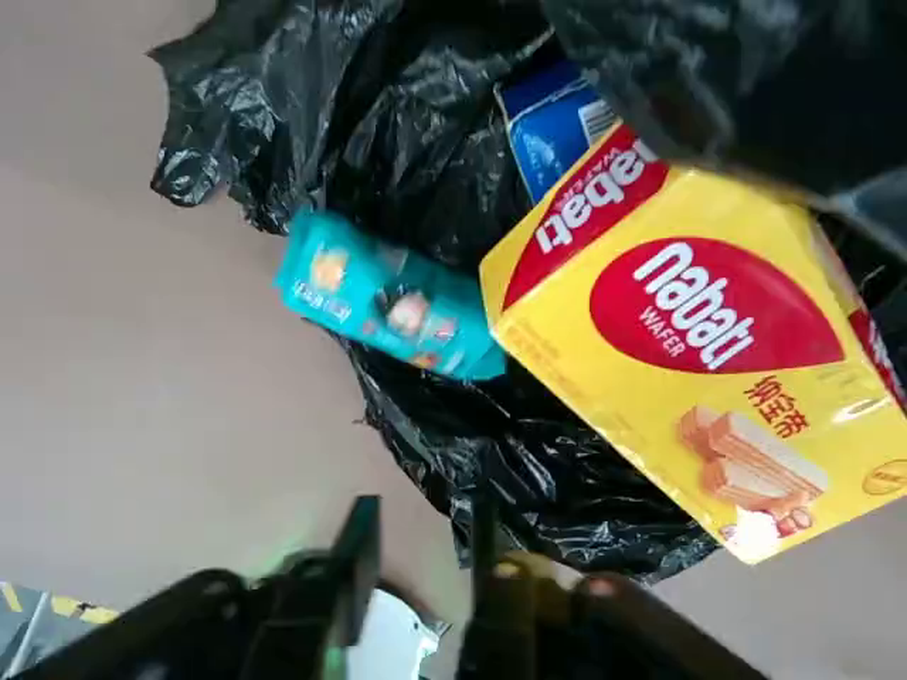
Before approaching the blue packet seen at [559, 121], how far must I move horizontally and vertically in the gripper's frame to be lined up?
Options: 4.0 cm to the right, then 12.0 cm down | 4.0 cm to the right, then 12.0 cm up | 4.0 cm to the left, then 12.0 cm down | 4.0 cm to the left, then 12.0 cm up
4.0 cm to the right, then 12.0 cm up
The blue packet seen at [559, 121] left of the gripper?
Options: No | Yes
No
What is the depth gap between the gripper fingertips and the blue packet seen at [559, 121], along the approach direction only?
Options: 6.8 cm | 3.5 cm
3.5 cm
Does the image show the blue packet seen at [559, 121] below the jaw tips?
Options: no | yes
no
